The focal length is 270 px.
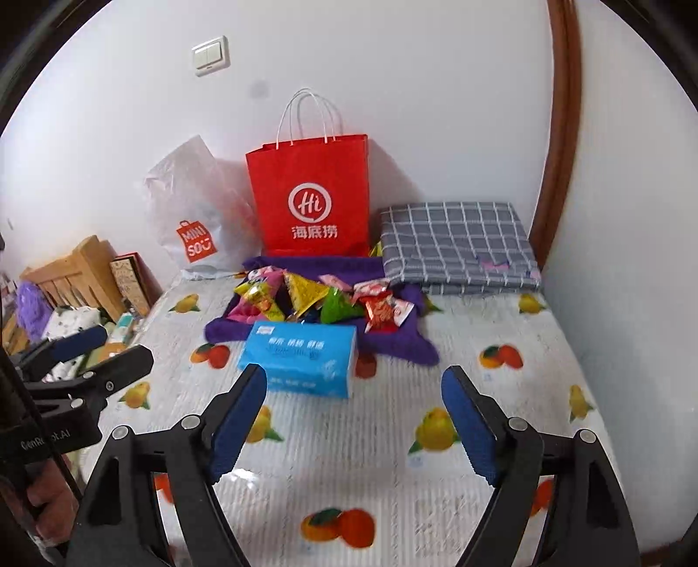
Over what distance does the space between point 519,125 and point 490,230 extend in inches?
10.79

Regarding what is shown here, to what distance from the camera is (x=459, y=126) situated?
1.530 feet

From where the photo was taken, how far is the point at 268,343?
1.169 ft

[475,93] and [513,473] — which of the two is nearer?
[513,473]

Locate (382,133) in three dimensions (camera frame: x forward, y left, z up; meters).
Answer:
(0.494, -0.059, 0.345)

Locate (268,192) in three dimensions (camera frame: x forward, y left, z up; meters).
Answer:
(0.479, 0.168, 0.203)

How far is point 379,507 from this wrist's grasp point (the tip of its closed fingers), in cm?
22.9

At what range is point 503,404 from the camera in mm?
318

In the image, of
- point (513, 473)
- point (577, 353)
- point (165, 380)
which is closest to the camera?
point (513, 473)

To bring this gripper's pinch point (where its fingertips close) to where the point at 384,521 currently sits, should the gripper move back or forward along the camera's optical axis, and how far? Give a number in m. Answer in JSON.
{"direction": "forward", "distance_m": 0.090}

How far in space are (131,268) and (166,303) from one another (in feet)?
1.256

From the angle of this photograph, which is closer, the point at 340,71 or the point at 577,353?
the point at 340,71

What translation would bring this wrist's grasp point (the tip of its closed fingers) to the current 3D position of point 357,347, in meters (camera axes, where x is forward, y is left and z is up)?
(0.261, -0.002, -0.039)

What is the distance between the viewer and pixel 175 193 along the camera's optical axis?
0.409 meters

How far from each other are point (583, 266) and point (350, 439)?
615 mm

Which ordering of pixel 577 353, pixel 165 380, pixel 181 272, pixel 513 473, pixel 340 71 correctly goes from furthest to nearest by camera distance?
1. pixel 181 272
2. pixel 577 353
3. pixel 340 71
4. pixel 165 380
5. pixel 513 473

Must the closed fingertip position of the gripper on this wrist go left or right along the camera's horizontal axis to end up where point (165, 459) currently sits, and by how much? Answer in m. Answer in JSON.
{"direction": "left", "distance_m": 0.055}

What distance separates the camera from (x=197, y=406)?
0.334m

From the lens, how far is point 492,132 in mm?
463

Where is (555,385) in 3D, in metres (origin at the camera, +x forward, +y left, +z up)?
(0.318, -0.314, -0.140)

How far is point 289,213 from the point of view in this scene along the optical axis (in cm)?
50.9

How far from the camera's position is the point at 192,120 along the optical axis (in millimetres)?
444

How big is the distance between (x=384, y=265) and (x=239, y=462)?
419 mm

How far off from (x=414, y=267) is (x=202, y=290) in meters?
0.469

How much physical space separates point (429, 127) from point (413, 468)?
60.9cm

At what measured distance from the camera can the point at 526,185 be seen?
0.536 m

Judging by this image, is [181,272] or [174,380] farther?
[181,272]
